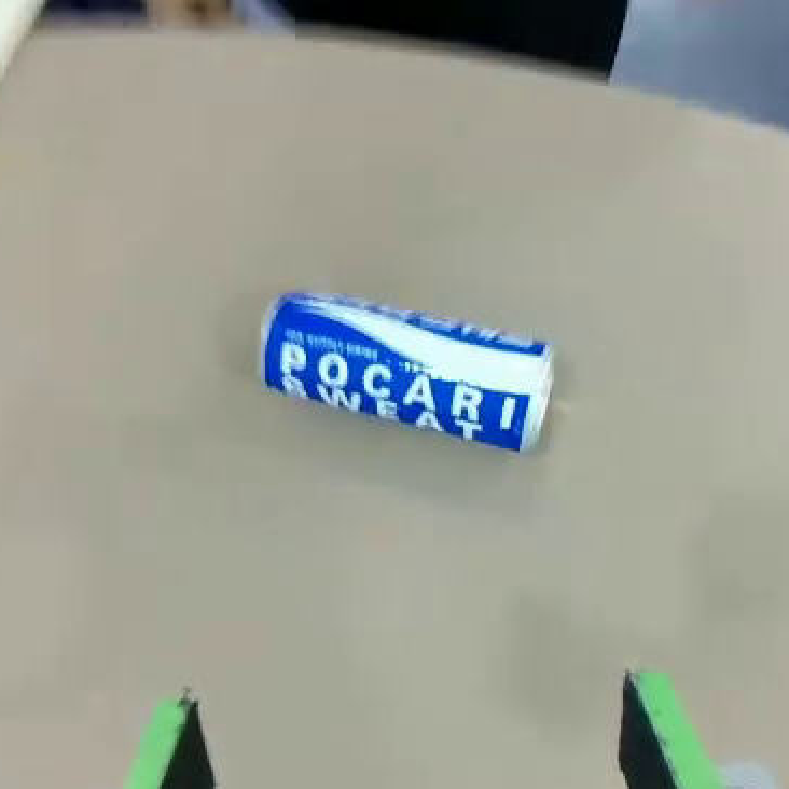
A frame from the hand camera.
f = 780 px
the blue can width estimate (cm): 5.0
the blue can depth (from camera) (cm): 33.3
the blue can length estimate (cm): 13.3
